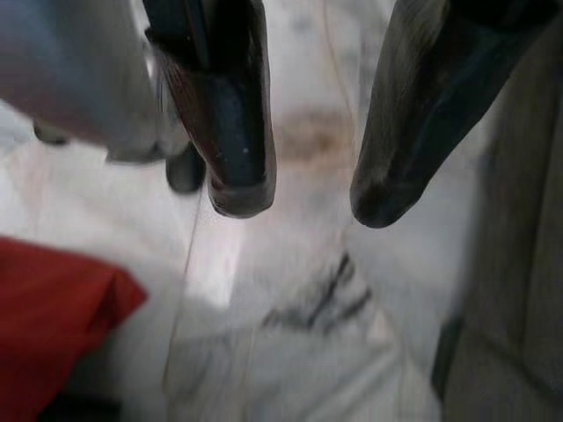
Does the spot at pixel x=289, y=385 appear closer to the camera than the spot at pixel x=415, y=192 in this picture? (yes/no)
No.
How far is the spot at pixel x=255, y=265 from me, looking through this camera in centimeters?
62.1
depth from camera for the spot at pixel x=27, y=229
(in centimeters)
59.1
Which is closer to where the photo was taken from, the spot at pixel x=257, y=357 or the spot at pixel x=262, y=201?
spot at pixel x=262, y=201
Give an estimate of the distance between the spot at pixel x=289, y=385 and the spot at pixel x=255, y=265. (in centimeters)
23.2
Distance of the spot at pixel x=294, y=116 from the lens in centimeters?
61.4
